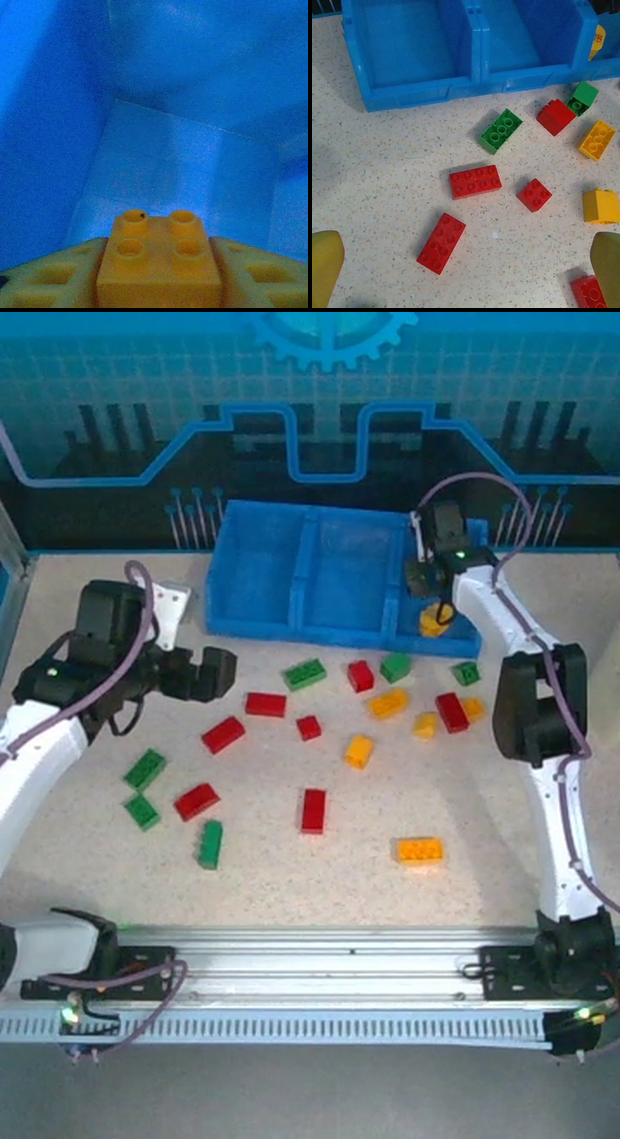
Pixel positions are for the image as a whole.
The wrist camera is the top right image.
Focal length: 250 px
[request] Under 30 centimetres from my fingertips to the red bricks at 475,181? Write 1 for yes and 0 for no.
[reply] 1
